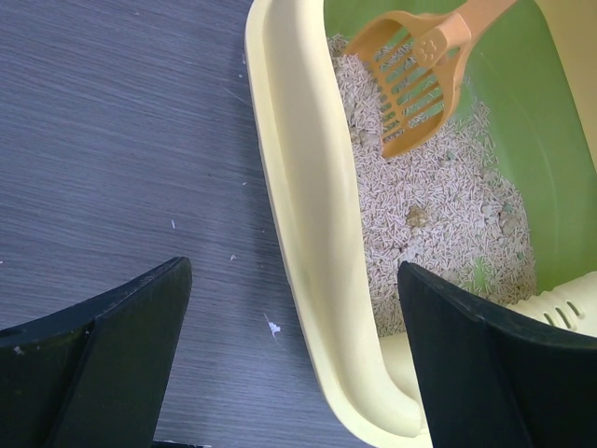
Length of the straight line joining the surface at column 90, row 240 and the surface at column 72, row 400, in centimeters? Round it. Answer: 25 cm
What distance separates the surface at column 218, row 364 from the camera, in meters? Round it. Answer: 0.29 m
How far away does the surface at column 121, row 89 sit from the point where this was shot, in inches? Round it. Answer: 12 in
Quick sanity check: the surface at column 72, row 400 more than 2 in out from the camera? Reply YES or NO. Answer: YES
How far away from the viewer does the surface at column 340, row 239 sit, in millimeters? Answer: 200 mm
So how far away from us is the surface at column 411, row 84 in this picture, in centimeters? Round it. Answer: 28 cm
